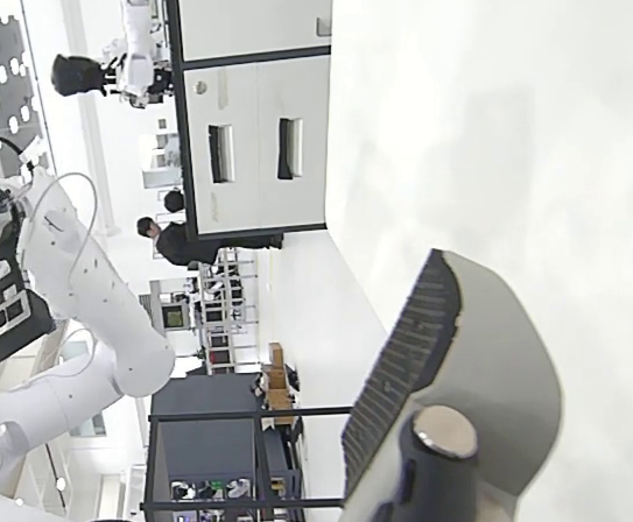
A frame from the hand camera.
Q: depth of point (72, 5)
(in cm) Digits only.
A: 617.0
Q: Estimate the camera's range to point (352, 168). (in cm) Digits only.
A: 73.6
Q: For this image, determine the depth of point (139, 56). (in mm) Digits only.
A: 1900
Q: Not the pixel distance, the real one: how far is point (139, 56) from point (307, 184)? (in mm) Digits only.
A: 1127
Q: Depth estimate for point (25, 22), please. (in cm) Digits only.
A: 612.7
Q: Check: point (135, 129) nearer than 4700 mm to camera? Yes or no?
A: no
